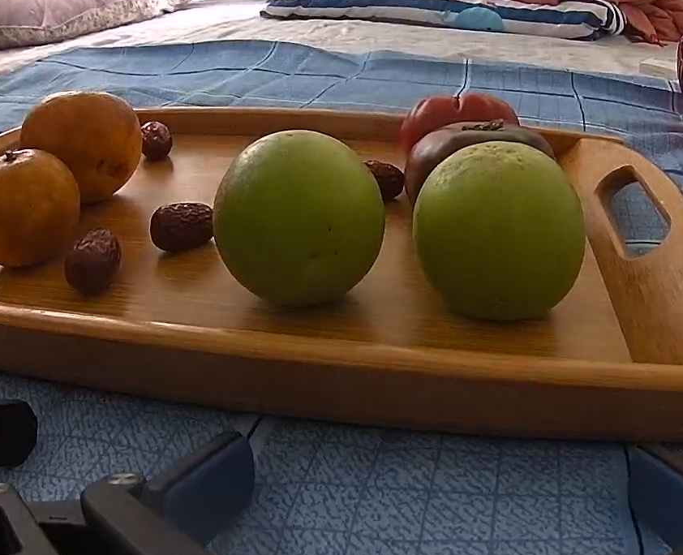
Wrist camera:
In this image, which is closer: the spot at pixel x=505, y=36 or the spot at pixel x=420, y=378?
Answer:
spot at pixel x=420, y=378
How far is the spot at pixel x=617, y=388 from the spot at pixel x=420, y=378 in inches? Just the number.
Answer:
2
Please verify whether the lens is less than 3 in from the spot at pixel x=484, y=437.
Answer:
No.
